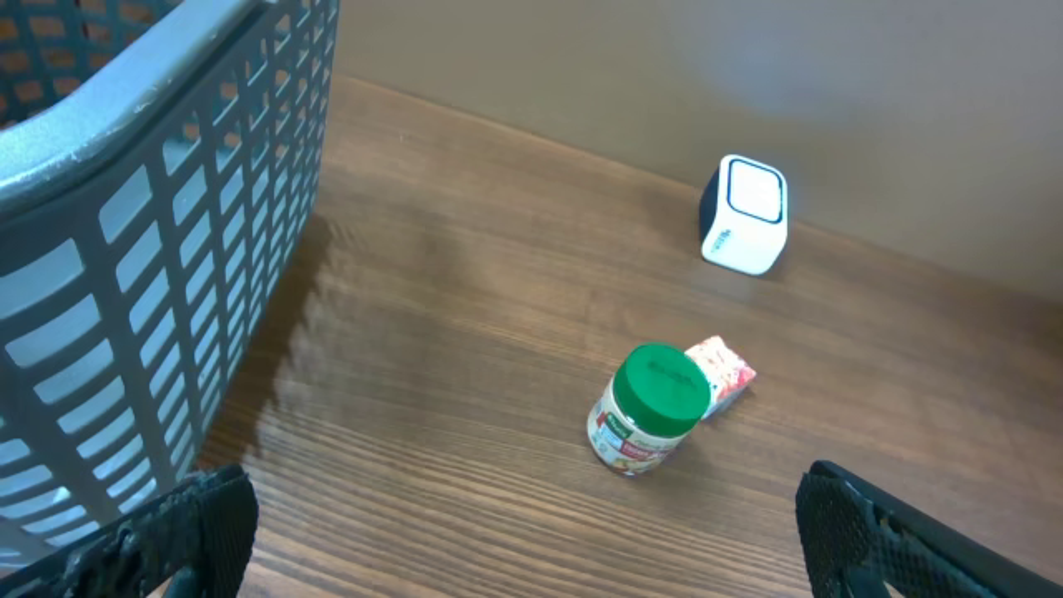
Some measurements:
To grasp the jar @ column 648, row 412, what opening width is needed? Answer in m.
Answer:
0.064 m wide.
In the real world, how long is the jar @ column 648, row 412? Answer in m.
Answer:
I'd say 0.100 m.
